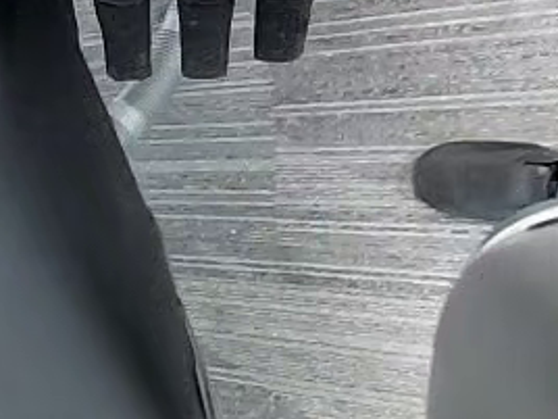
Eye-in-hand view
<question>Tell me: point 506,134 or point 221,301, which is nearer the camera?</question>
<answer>Point 506,134</answer>
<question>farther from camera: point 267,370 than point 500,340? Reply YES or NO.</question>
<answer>YES</answer>
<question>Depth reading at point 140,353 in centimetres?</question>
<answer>About 7.0 centimeters</answer>
